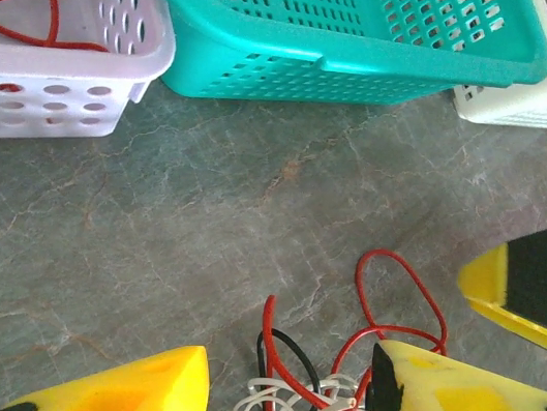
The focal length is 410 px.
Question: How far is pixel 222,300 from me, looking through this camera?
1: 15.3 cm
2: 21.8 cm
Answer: 2

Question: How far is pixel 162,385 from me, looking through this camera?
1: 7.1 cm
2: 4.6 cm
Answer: 1

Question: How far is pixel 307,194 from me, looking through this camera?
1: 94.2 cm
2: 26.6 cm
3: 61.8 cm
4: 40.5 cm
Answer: 2

